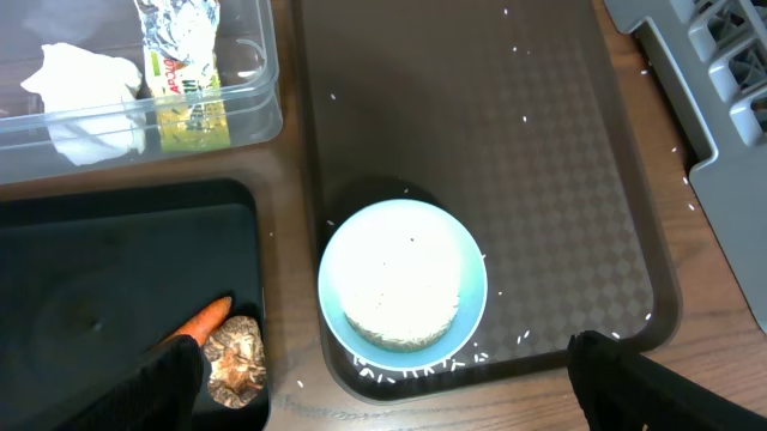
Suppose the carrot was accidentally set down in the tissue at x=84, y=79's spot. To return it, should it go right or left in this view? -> right
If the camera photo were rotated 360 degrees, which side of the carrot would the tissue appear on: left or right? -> left
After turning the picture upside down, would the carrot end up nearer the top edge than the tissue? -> yes
